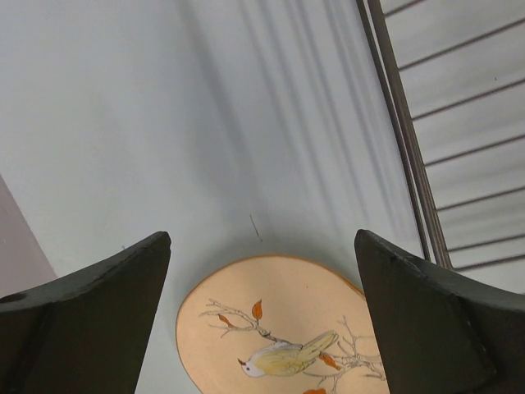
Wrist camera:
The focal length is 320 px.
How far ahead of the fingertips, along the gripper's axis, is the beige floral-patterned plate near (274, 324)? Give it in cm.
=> 1.4 cm.
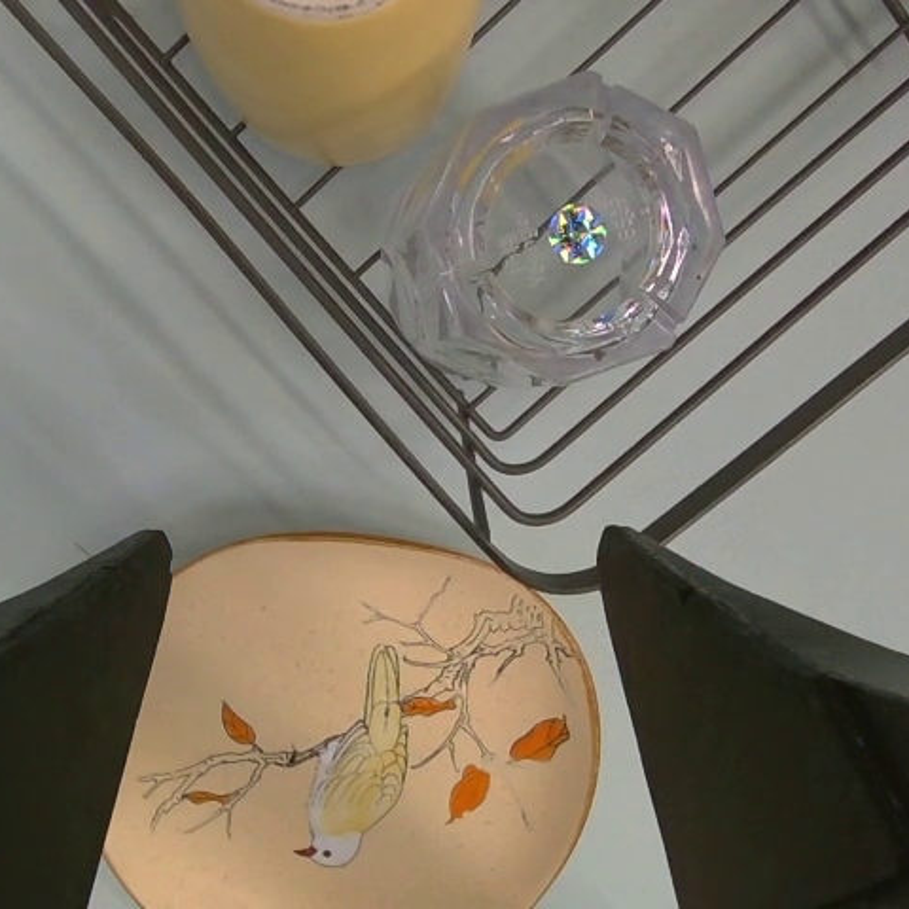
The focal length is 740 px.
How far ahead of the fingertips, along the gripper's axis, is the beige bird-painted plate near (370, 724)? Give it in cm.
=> 2.1 cm.
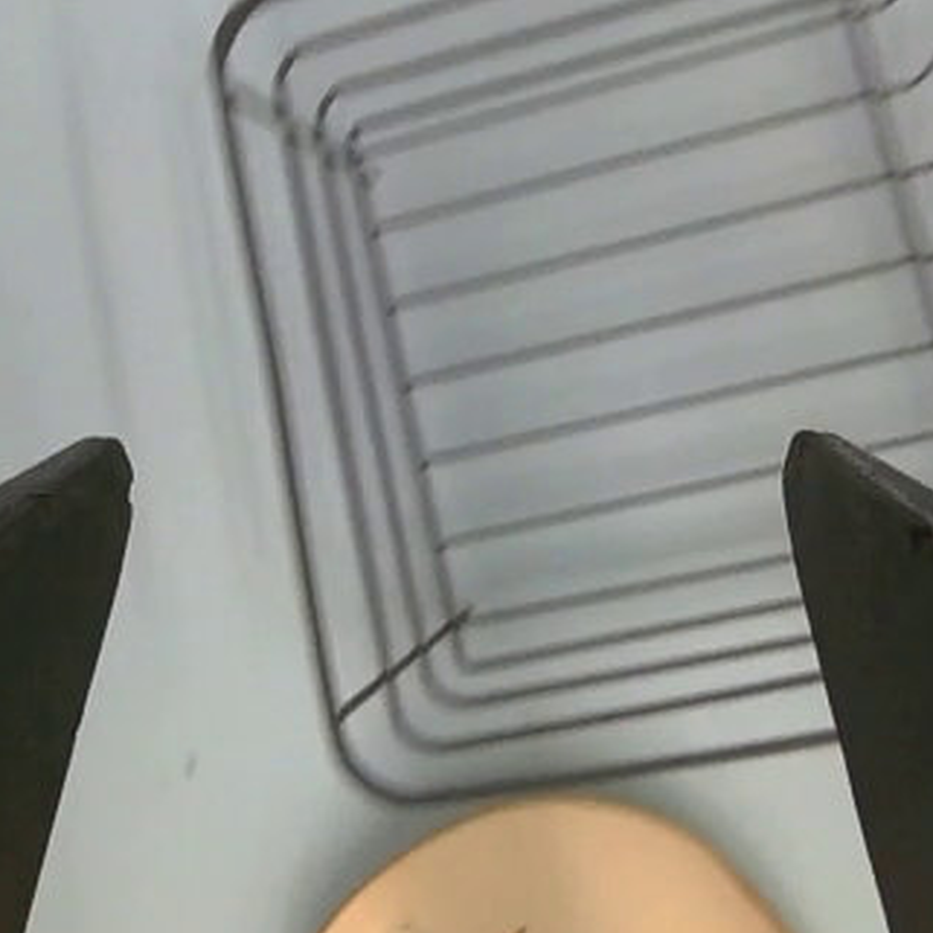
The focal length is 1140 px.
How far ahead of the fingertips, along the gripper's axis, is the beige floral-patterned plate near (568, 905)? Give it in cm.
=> 1.6 cm.
